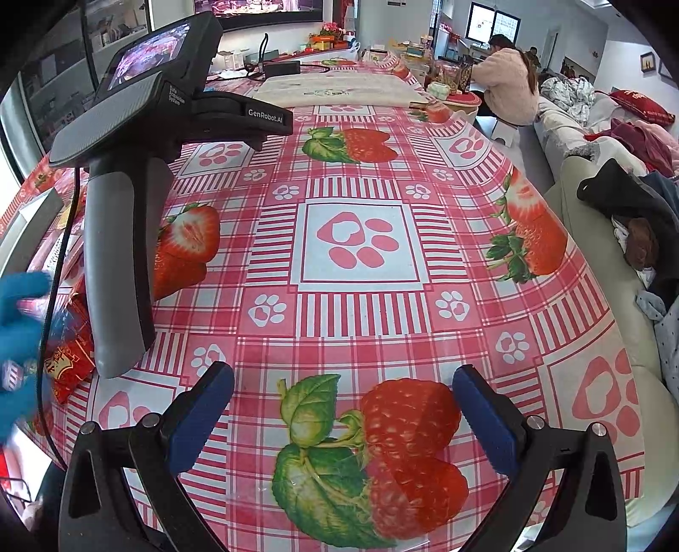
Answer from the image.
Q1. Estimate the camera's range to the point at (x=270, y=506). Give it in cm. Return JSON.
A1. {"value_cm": 10.3}

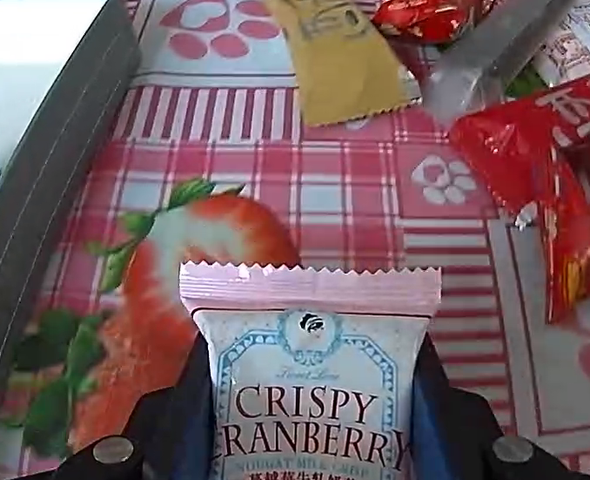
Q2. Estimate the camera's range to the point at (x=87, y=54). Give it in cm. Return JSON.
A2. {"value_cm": 14.3}

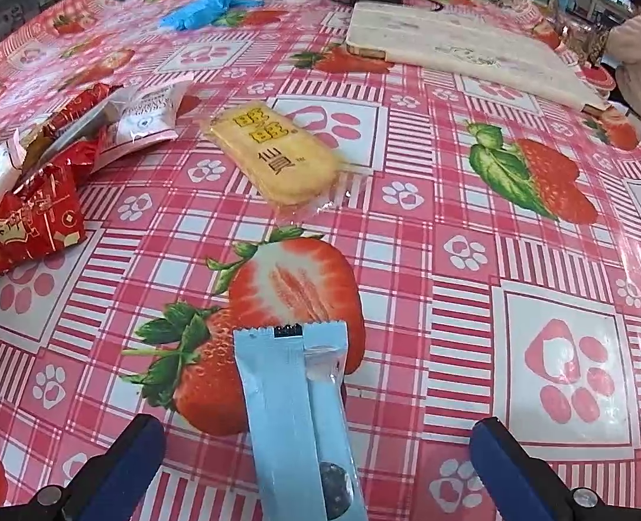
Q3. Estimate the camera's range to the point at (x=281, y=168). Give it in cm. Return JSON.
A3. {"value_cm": 15.6}

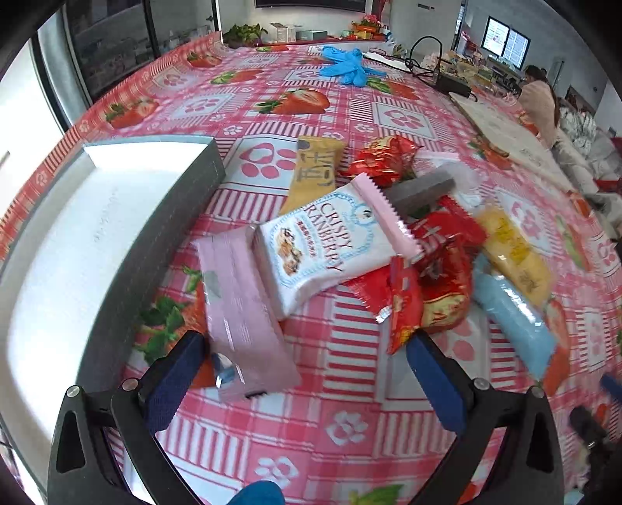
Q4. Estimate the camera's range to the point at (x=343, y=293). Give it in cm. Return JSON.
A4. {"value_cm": 15.8}

